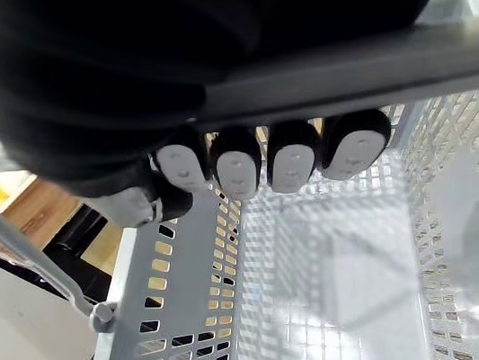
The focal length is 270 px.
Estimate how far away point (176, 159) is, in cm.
7.8
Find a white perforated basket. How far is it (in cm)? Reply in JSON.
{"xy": [180, 334], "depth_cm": 22.7}
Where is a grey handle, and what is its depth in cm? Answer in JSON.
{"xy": [421, 59], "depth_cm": 5.3}
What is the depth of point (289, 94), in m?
0.060
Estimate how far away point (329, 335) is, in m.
0.299
